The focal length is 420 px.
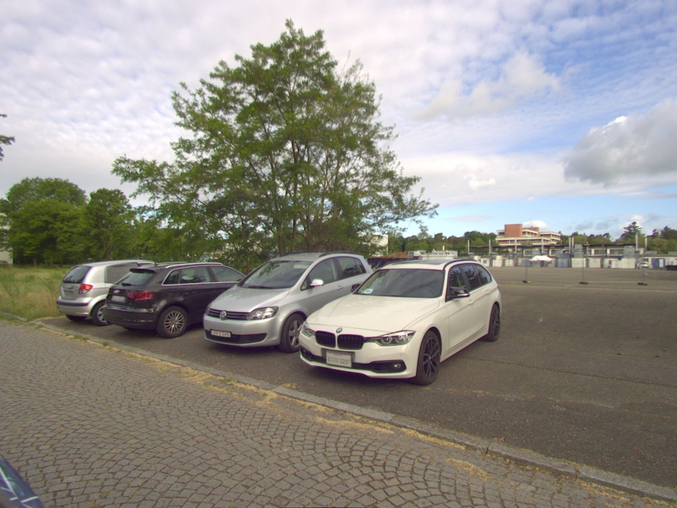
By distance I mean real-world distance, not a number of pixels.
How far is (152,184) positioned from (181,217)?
2471 mm

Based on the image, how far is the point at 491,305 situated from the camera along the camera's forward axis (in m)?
7.18

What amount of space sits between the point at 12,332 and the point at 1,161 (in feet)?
217

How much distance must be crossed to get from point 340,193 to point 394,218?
5.96 meters

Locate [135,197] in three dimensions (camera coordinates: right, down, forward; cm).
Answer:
(-680, -185, 1399)

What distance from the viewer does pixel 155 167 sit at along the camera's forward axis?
1424cm

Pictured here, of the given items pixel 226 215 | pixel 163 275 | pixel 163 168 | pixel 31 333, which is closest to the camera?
pixel 163 275

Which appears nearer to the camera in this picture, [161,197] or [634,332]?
[634,332]

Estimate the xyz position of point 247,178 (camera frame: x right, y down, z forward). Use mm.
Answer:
(-3210, -2612, 14882)

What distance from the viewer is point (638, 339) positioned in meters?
7.23

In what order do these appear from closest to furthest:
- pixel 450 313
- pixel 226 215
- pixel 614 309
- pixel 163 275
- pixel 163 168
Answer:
pixel 450 313, pixel 163 275, pixel 614 309, pixel 163 168, pixel 226 215

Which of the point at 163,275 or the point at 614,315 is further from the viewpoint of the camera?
the point at 614,315

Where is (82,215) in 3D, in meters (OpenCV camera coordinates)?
(-35.10, -5.11, 57.24)

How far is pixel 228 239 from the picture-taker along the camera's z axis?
547 inches

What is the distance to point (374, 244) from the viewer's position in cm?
1787

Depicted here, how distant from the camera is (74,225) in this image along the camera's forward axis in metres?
65.5

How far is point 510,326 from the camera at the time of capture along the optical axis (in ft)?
28.3

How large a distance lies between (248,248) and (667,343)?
1170cm

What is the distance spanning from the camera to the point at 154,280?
799cm

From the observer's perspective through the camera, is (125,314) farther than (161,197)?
No

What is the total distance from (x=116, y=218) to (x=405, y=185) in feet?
169

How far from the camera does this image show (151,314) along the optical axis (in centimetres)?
784

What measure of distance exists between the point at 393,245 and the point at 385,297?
15.3m
